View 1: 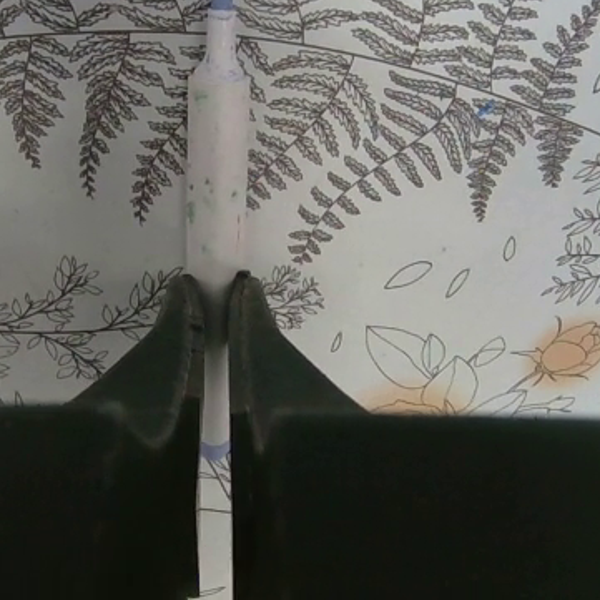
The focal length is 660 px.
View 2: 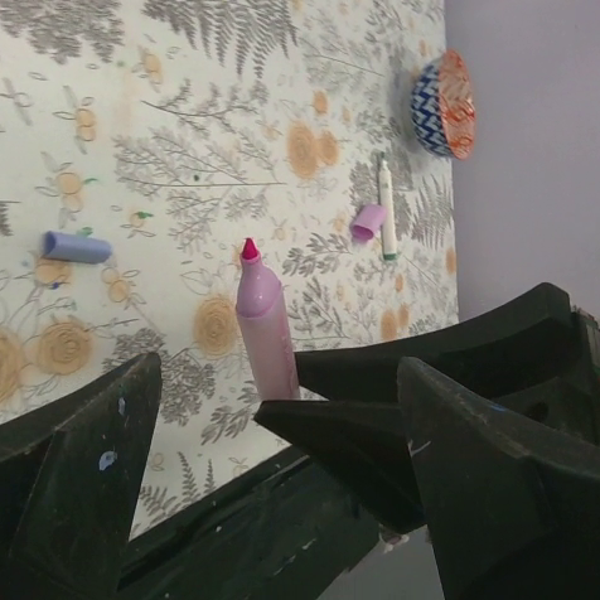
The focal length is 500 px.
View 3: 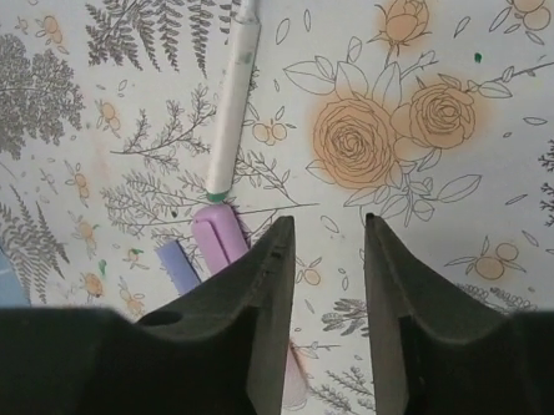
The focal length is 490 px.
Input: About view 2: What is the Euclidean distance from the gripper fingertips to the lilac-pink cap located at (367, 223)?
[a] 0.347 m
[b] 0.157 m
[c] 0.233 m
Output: [a]
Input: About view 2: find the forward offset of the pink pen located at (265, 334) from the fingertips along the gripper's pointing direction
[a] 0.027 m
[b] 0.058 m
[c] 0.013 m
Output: [a]
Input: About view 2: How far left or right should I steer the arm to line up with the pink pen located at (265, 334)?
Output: Left: 0.005 m.
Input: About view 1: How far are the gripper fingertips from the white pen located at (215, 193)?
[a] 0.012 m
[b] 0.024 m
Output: [b]
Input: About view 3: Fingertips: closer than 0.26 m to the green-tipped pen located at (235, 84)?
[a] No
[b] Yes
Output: [b]
